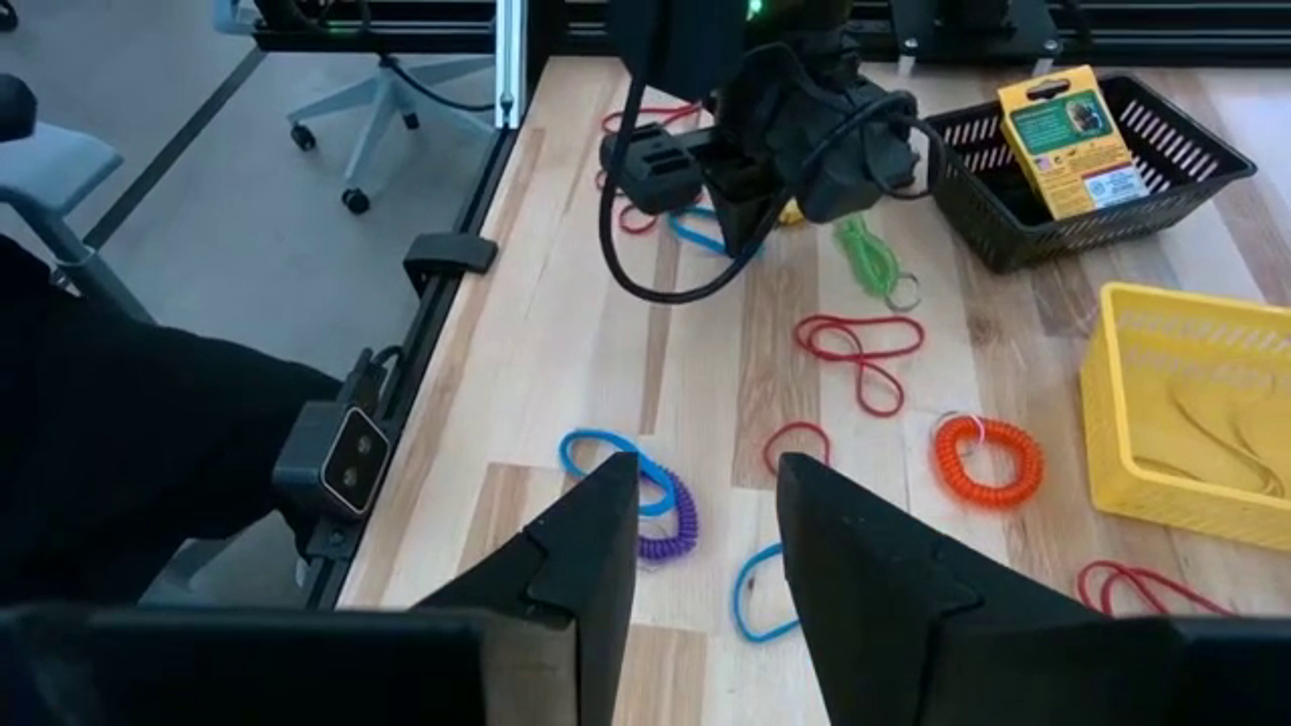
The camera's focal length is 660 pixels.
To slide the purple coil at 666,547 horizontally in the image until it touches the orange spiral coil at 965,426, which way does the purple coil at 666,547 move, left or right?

Right

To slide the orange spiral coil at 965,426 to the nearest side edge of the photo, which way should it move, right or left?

Right

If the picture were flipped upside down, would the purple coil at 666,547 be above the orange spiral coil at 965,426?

Yes

